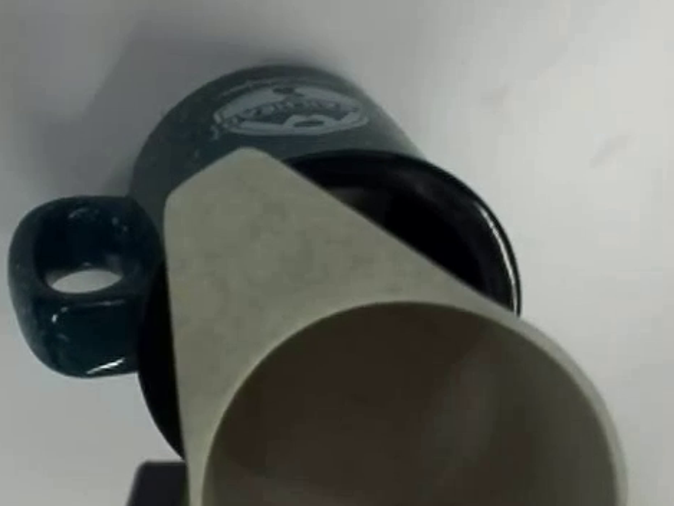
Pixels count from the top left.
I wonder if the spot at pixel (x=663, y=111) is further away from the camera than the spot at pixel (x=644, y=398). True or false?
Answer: false
